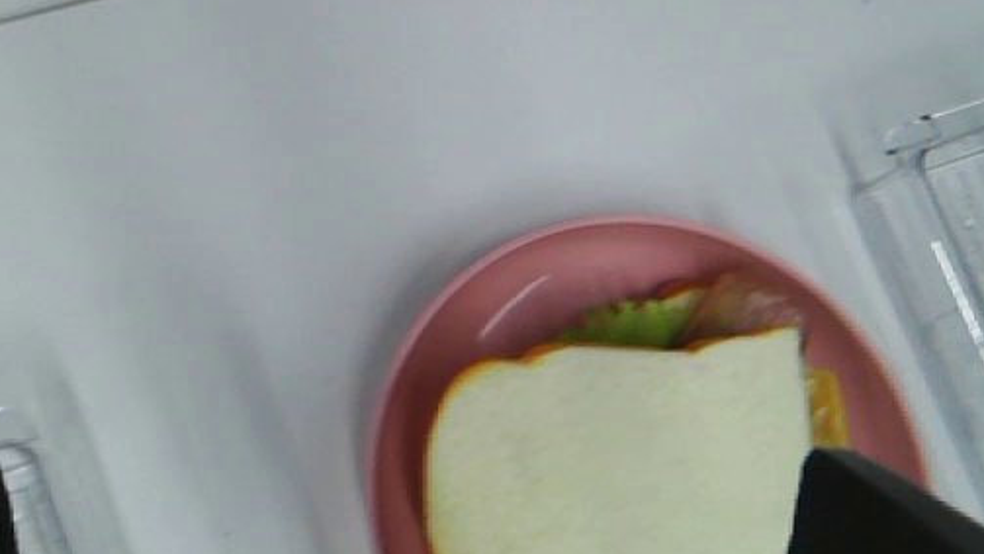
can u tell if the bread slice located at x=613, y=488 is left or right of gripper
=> right
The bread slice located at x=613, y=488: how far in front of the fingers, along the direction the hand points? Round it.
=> 17 cm
